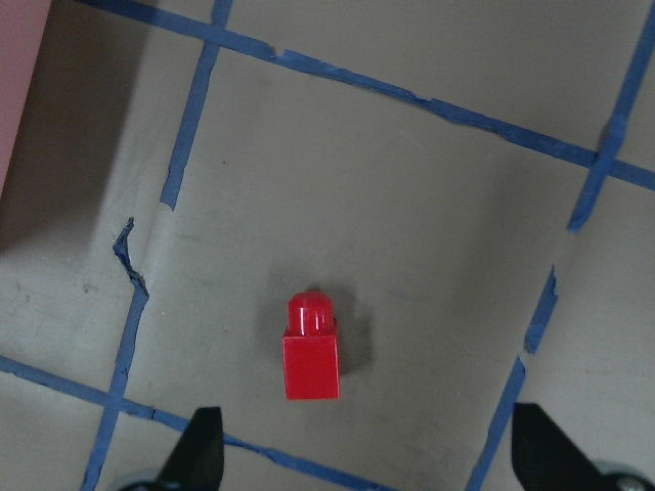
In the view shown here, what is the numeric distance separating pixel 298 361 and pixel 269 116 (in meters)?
0.143

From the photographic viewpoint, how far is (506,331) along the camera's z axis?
29.1 centimetres

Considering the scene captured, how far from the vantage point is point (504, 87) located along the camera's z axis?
0.894 ft

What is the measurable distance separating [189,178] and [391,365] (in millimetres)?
169

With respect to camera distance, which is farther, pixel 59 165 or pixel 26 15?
pixel 59 165

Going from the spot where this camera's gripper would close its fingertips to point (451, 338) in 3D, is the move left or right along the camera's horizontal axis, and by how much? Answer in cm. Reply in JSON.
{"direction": "right", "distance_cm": 6.3}

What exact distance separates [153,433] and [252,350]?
0.288 ft

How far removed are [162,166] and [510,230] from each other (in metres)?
0.212

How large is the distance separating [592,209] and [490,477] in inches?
7.05

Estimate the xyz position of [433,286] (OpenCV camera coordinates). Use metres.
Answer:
(0.063, 0.025, 0.290)

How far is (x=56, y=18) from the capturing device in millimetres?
278

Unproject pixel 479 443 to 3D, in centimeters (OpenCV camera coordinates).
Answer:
(9.5, 12.6, 30.1)

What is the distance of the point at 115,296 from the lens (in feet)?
0.980

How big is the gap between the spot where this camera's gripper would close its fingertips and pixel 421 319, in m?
0.140

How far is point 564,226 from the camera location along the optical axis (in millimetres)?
281

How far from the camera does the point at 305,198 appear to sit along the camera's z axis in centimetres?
28.6

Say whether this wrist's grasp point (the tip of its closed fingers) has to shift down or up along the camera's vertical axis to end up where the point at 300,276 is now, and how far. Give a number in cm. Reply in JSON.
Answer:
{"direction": "up", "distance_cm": 3.9}

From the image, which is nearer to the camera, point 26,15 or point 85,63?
point 26,15

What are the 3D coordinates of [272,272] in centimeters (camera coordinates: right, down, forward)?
(-3.5, 1.7, 29.3)

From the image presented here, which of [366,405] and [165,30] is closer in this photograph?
[165,30]

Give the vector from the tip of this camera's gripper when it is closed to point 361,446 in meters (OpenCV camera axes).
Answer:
(0.009, 0.071, 0.145)

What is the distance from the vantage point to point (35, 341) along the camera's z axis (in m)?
0.305

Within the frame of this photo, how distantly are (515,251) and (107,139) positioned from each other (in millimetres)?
253

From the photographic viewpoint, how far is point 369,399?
0.301 meters

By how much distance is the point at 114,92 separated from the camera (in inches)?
11.10
